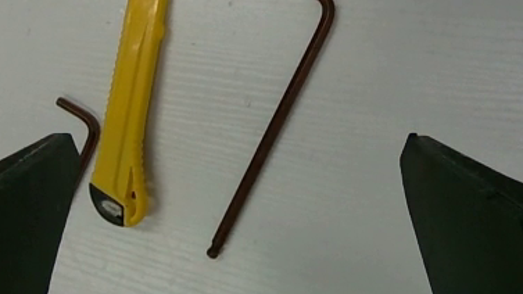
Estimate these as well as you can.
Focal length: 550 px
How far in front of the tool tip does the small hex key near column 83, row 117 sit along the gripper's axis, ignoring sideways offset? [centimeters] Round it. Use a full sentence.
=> For the fingertips to be even with the small hex key near column 83, row 117, the arm must advance 9 cm.
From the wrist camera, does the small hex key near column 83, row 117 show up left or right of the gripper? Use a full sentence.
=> Relative to my fingers, the small hex key near column 83, row 117 is on my left.
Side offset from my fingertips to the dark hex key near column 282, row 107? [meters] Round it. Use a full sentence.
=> To line the gripper up with the dark hex key near column 282, row 107, it needs to move 0.02 m right.
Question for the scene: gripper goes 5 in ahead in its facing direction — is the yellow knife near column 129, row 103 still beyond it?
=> no
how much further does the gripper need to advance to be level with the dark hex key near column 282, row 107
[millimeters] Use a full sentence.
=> The along-axis distance from the fingertips to the dark hex key near column 282, row 107 works out to 77 mm.
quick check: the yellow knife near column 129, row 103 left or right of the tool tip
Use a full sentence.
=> The side of the gripper that the yellow knife near column 129, row 103 is on is the left.
